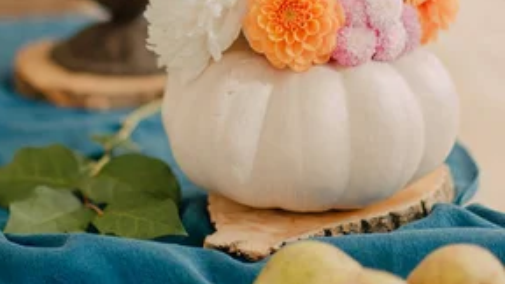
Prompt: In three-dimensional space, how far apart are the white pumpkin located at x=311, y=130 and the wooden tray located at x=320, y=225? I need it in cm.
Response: 6.8 centimeters

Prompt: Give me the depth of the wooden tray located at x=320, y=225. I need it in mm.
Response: 1476 millimeters

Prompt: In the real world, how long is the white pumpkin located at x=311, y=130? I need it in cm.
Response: 17.2 centimeters

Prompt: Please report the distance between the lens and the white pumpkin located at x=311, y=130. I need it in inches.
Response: 56.9 inches

